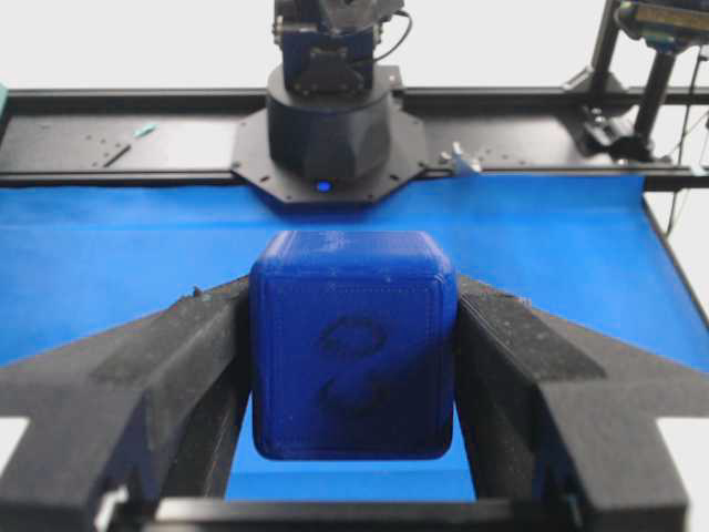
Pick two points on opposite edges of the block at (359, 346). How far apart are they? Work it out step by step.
Actual size ≈ 3.9 cm
Endpoints: (249, 346), (451, 346)
Apparent size = 451 − 249 = 202 px
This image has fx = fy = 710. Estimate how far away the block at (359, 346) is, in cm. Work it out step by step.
Distance = focal length × actual size ÷ apparent size = 710 × 3.9 ÷ 202 = 13.7 cm
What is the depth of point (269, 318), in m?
0.133
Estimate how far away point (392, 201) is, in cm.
68.1
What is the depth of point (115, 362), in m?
0.101
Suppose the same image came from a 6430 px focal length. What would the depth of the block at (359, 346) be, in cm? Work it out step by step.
Distance = focal length × actual size ÷ apparent size = 6430 × 3.9 ÷ 202 = 124.1 cm
